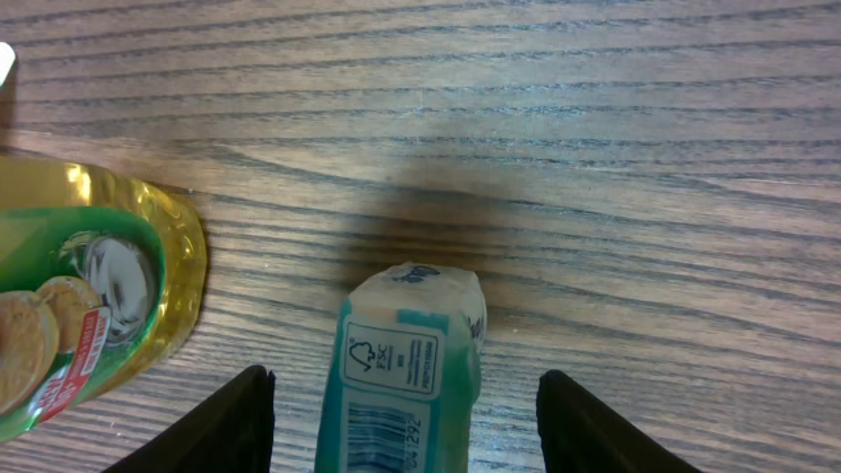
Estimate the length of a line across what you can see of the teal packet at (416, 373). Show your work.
Physical size ≈ 2.7 cm
Edges: (332, 364), (479, 381)
Size in the image = sqrt((479 - 332)^2 + (381 - 364)^2) = 148 px
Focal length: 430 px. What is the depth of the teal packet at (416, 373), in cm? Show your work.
Distance = focal length * physical size / size in the image = 430 * 2.7 / 148 = 7.8 cm
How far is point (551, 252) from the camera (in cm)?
12.2
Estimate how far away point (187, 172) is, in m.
0.132
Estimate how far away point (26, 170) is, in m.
0.090
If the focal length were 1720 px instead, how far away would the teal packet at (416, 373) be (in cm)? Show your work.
Distance = focal length * physical size / size in the image = 1720 * 2.7 / 148 = 31.4 cm
